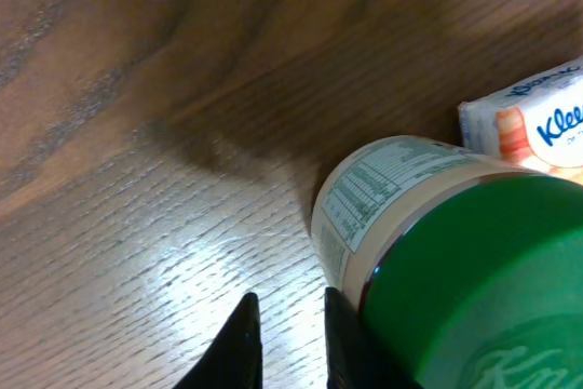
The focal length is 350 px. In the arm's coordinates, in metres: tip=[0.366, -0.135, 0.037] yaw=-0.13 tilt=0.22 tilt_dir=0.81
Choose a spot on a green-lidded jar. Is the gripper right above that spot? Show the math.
Green-lidded jar: pixel (460, 259)
Spot straight below the gripper: (268, 251)
Error right in the picture ≈ 0.028 m
Error up in the picture ≈ 0.030 m (measured in the arm's xy plane; from this camera angle, the point appears below the landing spot)
Picture right, in the arm's axes = (cos(yaw), sin(yaw)) = (cos(-0.13), sin(-0.13)) = (0.992, -0.130)
Picture up, in the arm's axes = (-sin(yaw), cos(yaw)) = (0.130, 0.992)
Move = error right · picture right + error up · picture up = 0.028 · (0.992, -0.130) + 0.030 · (0.130, 0.992) = (0.032, 0.026) m
Goal = tip + move = (0.366, -0.135) + (0.032, 0.026) = (0.398, -0.109) m
Length of the move = √(0.032² + 0.026²) = 0.041 m
Lined up (within 0.02 m)? 0.041 ≥ 0.02, so no
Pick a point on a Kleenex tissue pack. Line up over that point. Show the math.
Kleenex tissue pack: pixel (552, 120)
Spot straight below the gripper: (268, 251)
Error right in the picture ≈ 0.084 m
Error up in the picture ≈ 0.053 m
Picture right, in the arm's axes = (cos(yaw), sin(yaw)) = (cos(-0.13), sin(-0.13)) = (0.992, -0.130)
Picture up, in the arm's axes = (-sin(yaw), cos(yaw)) = (0.130, 0.992)
Move = error right · picture right + error up · picture up = 0.084 · (0.992, -0.130) + 0.053 · (0.130, 0.992) = (0.090, 0.042) m
Goal = tip + move = (0.366, -0.135) + (0.090, 0.042) = (0.456, -0.093) m
Length of the move = √(0.090² + 0.042²) = 0.099 m
Lined up before moving (within 0.02 m)? 0.099 ≥ 0.02, so no
